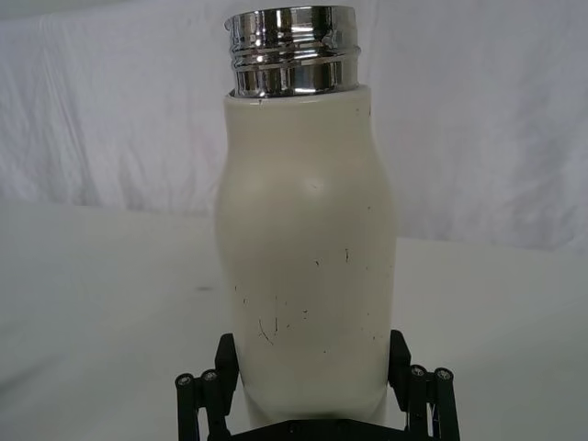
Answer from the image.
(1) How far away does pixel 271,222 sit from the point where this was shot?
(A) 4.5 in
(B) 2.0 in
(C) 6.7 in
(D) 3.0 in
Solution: (A)
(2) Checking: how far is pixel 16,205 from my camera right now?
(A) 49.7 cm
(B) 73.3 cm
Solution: (B)
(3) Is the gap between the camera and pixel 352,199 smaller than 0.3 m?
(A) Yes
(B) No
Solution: (A)
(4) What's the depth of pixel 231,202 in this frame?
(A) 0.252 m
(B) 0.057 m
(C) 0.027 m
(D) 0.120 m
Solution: (D)
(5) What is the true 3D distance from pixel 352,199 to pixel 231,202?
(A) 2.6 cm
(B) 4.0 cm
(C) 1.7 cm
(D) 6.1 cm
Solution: (B)
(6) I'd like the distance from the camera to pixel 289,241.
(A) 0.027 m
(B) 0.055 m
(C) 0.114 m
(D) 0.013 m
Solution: (C)
